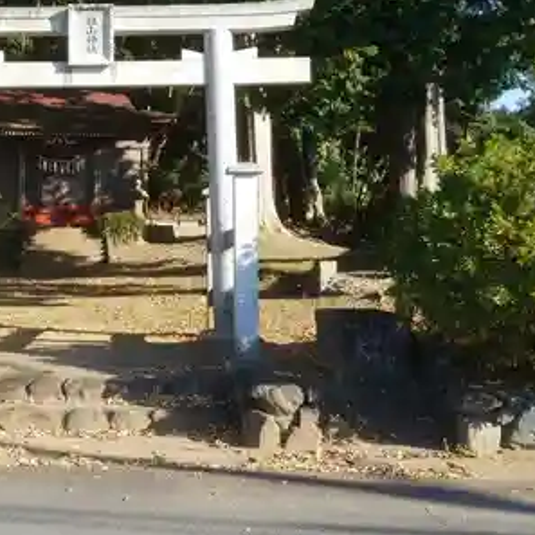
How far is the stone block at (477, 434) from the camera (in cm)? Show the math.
Opposite edges: (457, 436), (501, 436)
Actual size ~ 32.1 cm
Apparent size = 501 - 457 = 44 px
Focal length ~ 1180 px
Distance from the camera = focal length * actual size / apparent size = 1180 * 32.1 / 44 = 860.9 cm
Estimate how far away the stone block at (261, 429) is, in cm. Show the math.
Opposite edges: (260, 410), (260, 454)
Actual size ~ 32.7 cm
Apparent size = 454 - 410 = 44 px
Distance from the camera = focal length * actual size / apparent size = 1180 * 32.7 / 44 = 877.0 cm
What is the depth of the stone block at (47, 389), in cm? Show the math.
Opposite edges: (27, 388), (61, 388)
Actual size ~ 28.9 cm
Apparent size = 61 - 27 = 34 px
Distance from the camera = focal length * actual size / apparent size = 1180 * 28.9 / 34 = 1003.0 cm
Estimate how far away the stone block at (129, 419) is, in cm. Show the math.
Opposite edges: (109, 419), (150, 420)
Actual size ~ 33.7 cm
Apparent size = sqrt((150 - 109)**2 + (420 - 419)**2) = 41 px
Distance from the camera = focal length * actual size / apparent size = 1180 * 33.7 / 41 = 969.9 cm
